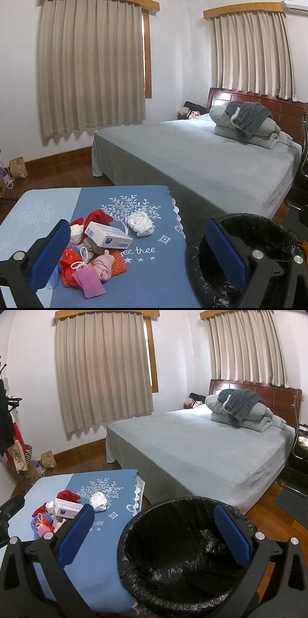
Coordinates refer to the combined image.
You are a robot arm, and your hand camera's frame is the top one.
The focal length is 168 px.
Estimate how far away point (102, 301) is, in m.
0.247
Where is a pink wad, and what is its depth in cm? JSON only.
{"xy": [103, 267], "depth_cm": 27.8}
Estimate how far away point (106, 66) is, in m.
1.925
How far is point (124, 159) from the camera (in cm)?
127.8
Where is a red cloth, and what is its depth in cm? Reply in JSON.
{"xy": [97, 216], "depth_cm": 38.0}
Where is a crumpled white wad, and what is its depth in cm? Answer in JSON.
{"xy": [139, 224], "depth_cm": 41.2}
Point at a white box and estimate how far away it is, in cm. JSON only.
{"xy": [108, 235], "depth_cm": 30.9}
